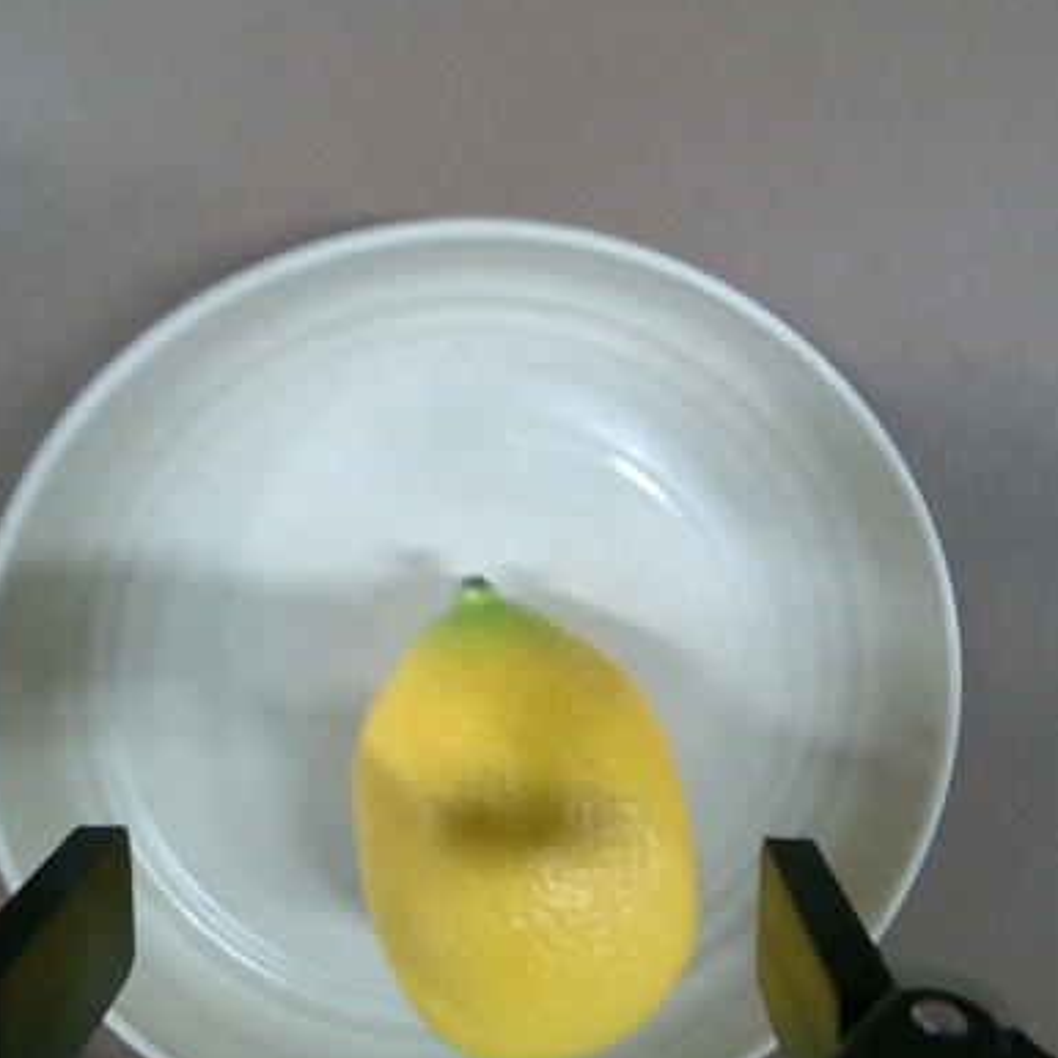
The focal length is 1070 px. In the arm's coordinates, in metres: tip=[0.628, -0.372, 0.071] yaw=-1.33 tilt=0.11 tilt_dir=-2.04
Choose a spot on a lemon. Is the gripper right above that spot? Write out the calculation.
Lemon: pixel (523, 836)
Where the gripper would land: (445, 838)
Gap right in the picture: about 0.014 m
Gap up in the picture: about 0.001 m
Picture right, in the arm's axes = (cos(yaw), sin(yaw)) = (cos(-1.33), sin(-1.33)) = (0.238, -0.971)
Picture up, in the arm's axes = (-sin(yaw), cos(yaw)) = (0.971, 0.238)
Move = gap right * picture right + gap up * picture up = 0.014 * (0.238, -0.971) + 0.001 * (0.971, 0.238) = (0.004, -0.013) m
Goal = tip + move = (0.628, -0.372) + (0.004, -0.013) = (0.632, -0.385) m
Distance to move = sqrt(0.004^2 + (-0.013)^2) = 0.014 m
Lined up (within 0.02 m)? 0.014 < 0.02, so yes
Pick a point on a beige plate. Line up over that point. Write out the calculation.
Beige plate: pixel (317, 446)
Where the gripper would land: (445, 838)
Gap right in the picture: about -0.022 m
Gap up in the picture: about 0.061 m
Picture right, in the arm's axes = (cos(yaw), sin(yaw)) = (cos(-1.33), sin(-1.33)) = (0.238, -0.971)
Picture up, in the arm's axes = (-sin(yaw), cos(yaw)) = (0.971, 0.238)
Move = gap right * picture right + gap up * picture up = -0.022 * (0.238, -0.971) + 0.061 * (0.971, 0.238) = (0.054, 0.036) m
Goal = tip + move = (0.628, -0.372) + (0.054, 0.036) = (0.682, -0.336) m
Distance to move = sqrt(0.054^2 + 0.036^2) = 0.065 m
Already lined up (within 0.02 m)? 0.065 >= 0.02, so no
